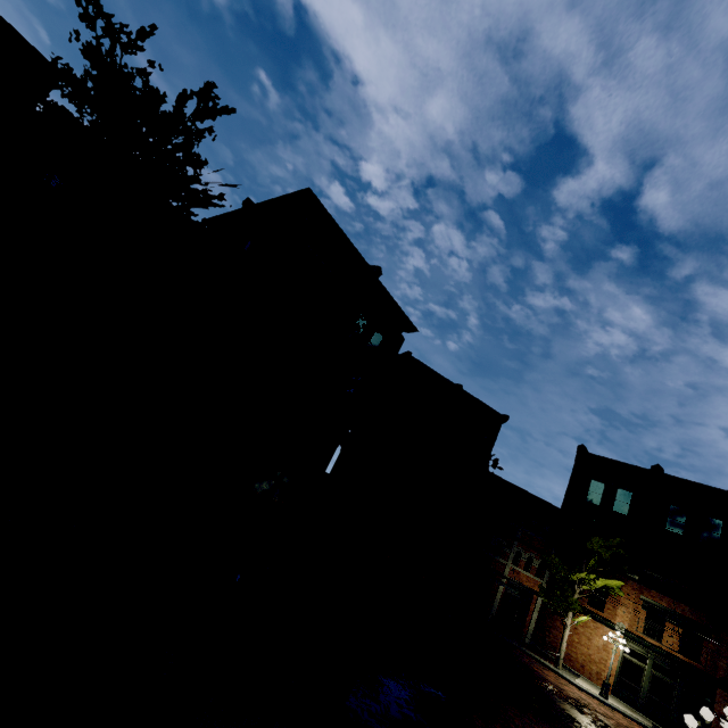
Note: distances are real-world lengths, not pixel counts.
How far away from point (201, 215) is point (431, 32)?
6339cm

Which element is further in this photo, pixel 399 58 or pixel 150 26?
pixel 399 58

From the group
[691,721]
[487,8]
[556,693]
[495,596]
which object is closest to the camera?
[691,721]

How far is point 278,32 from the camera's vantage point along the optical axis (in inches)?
2808

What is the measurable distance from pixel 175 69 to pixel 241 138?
48.1 ft

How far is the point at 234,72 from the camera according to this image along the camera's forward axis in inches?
2810

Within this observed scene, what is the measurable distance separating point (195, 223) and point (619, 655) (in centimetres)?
3411

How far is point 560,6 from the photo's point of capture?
78.6 meters

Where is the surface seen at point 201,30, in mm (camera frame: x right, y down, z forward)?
(-29725, -61222, 66750)

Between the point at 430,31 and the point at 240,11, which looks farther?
the point at 430,31

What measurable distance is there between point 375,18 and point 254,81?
2862 cm

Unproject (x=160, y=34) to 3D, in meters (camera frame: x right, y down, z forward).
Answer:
(-35.87, -58.18, 64.31)

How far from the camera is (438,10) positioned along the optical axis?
252ft

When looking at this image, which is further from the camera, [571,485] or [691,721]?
[571,485]

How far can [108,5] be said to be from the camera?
59469 millimetres

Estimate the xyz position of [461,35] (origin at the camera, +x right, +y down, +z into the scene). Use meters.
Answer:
(21.31, -71.90, 79.75)

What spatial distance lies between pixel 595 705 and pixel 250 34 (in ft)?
333

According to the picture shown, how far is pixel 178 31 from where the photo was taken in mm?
65312

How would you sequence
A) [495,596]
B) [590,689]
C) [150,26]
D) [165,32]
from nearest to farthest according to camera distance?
[150,26], [590,689], [495,596], [165,32]

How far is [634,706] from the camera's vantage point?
2242 centimetres

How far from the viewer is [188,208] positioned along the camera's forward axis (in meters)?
9.34

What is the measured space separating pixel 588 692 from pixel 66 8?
102 meters

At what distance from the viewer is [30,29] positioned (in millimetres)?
55875
